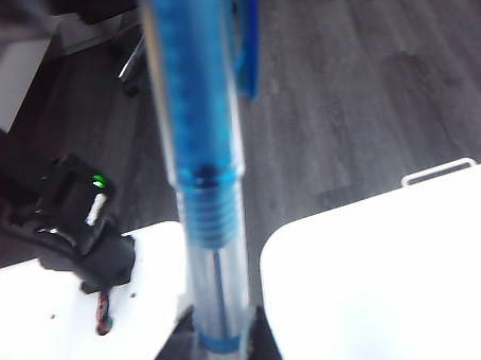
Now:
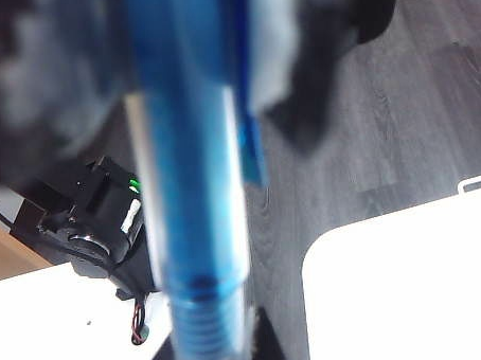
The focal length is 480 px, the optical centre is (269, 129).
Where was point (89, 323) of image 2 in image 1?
[53, 317]
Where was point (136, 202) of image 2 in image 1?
[100, 196]
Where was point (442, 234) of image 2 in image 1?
[389, 222]
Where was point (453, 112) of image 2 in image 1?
[403, 117]
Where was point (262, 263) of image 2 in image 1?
hidden
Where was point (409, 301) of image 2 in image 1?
[360, 283]
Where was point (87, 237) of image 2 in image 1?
[53, 230]
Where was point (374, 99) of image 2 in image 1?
[329, 104]
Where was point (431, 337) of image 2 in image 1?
[380, 314]
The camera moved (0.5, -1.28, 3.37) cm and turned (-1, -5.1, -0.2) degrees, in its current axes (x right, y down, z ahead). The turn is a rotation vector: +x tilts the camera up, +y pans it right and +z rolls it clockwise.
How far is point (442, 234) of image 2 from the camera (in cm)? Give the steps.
Same point in image 1: (389, 222)
Lens distortion: small
Without the rotation = (389, 222) rotated by (1, 5.1, 0.2) degrees = (435, 216)
Shift in y = 216 − 234 = -18 px
Pixels from centre = 216 − 129 = 87 px
Depth = (focal length × move down − pixels from centre × move ahead) / shift = (480 × (-1.28) − 87 × 3.37) / (-18) = (-614.4 − 293.19) / (-18) = -907.59 / (-18) = 50.4 cm
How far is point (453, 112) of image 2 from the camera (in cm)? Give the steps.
Same point in image 1: (403, 117)
Lens distortion: small
Without the rotation = (403, 117) rotated by (1, 5.1, 0.2) degrees = (451, 109)
Shift in y = 109 − 112 = -3 px, too small to triangulate
Estimated depth ≈ 148.7 cm
